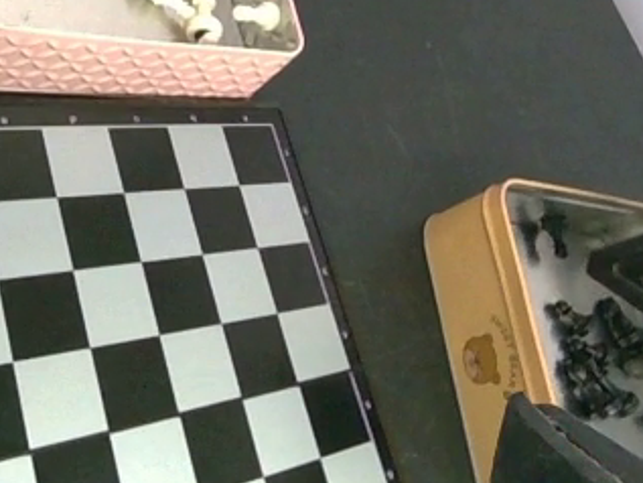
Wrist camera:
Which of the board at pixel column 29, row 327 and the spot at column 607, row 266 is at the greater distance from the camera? the spot at column 607, row 266
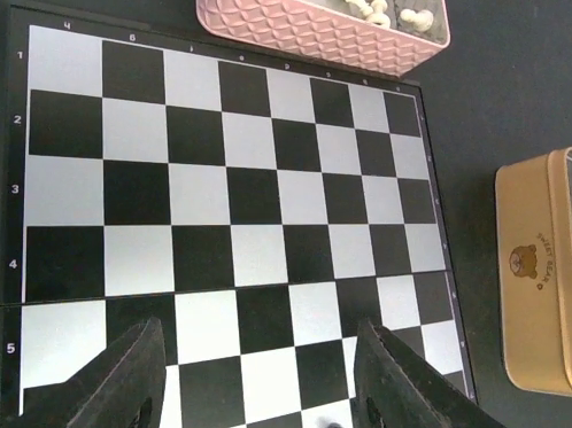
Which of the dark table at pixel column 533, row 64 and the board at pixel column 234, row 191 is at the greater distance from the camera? the dark table
